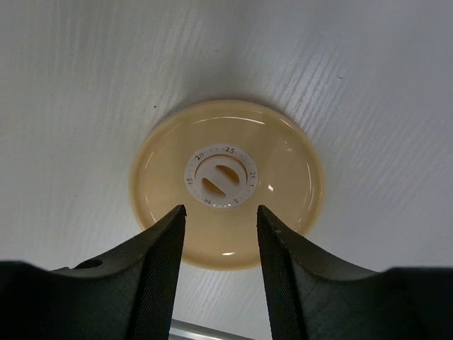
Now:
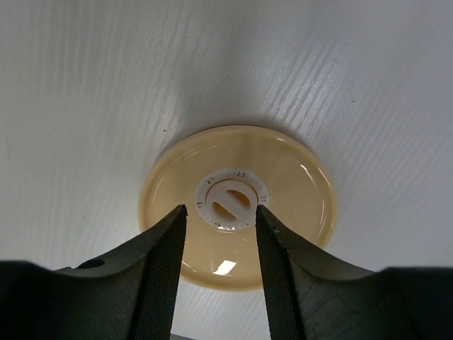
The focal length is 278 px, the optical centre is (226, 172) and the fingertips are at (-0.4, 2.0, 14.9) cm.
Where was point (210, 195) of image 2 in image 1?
[200, 171]
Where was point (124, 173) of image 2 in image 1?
[115, 150]
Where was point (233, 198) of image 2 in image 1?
[222, 174]
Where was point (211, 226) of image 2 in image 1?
[202, 203]
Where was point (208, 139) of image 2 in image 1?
[197, 113]
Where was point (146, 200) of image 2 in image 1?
[136, 177]
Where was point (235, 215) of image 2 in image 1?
[224, 192]
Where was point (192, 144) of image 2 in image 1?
[182, 119]
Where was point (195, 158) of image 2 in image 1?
[184, 132]
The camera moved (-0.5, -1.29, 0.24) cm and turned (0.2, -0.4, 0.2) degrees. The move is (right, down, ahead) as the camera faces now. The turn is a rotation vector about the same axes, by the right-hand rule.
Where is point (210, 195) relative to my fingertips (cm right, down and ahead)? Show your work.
Same point in image 1: (200, 171)
Lens distortion: small
Corrected for the turn = (200, 171) rotated by (-0.2, 0.4, -0.2) degrees = (202, 172)
Disparity in y = 172 - 195 = -23 px
Pixels from centre = 172 - 172 = 0 px
Depth = (focal length · move down - pixels from centre · move ahead) / disparity = (278 · (-1.29) - 0 · 0.24) / (-23) = (-358.62 - 0) / (-23) = -358.62 / (-23) = 15.6 cm
Right of the camera = (x - centre x) · depth / focal length = (210 - 226) · 15.6 / 278 = -0.9 cm
Down from the camera = (y - centre y) · depth / focal length = (195 - 172) · 15.6 / 278 = 1.3 cm
From the fingertips = (right, down, depth) - fingertips = (-0.9, 1.3, 15.6) - (-0.4, 2.0, 14.9) = (-0.5, -0.7, 0.7) cm
Would the fingertips close on that exact spot? maybe
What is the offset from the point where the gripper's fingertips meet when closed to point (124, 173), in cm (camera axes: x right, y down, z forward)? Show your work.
Same point in image 1: (115, 150)
Lens distortion: small
Corrected for the turn = (115, 150) rotated by (-0.2, 0.4, -0.2) degrees = (117, 151)
Disparity in y = 151 - 173 = -22 px
Pixels from centre = 151 - 172 = -21 px
Depth = (focal length · move down - pixels from centre · move ahead) / disparity = (278 · (-1.29) - (-21) · 0.24) / (-22) = (-358.62 - (-5.04)) / (-22) = -353.58 / (-22) = 16.1 cm
Right of the camera = (x - centre x) · depth / focal length = (124 - 226) · 16.1 / 278 = -5.9 cm
Down from the camera = (y - centre y) · depth / focal length = (173 - 172) · 16.1 / 278 = 0.1 cm
From the fingertips = (right, down, depth) - fingertips = (-5.9, 0.1, 16.1) - (-0.4, 2.0, 14.9) = (-5.5, -1.9, 1.2) cm
Would the fingertips close on that exact spot? no
